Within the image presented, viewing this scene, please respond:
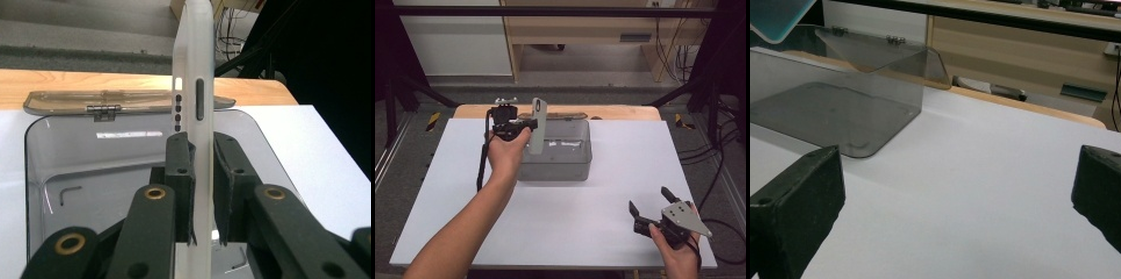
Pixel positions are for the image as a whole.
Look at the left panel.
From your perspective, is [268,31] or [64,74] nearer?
[64,74]

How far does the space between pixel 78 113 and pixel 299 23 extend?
1.400 meters

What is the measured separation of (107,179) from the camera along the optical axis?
0.289 metres

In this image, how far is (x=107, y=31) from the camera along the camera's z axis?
4.847 feet

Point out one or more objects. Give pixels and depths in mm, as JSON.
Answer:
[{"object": "phone case", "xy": [195, 88], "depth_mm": 96}]

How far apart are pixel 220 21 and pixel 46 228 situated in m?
1.590

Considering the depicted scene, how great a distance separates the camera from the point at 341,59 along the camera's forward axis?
122.2 centimetres

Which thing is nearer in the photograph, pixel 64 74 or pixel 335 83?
pixel 64 74

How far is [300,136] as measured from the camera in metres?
0.476

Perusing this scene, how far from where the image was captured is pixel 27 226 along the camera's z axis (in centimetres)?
14.7

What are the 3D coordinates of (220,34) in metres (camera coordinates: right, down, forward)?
(0.227, -0.683, 1.641)

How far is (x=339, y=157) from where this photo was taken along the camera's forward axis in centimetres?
48.2

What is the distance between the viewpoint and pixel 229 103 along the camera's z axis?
11.84 inches

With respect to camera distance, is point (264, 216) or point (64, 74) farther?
point (64, 74)

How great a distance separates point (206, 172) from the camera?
0.315 ft

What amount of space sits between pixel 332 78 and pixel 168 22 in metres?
1.131

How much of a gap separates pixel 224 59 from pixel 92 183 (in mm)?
1649

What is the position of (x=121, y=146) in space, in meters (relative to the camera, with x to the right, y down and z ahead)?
(-0.075, 0.007, 0.287)
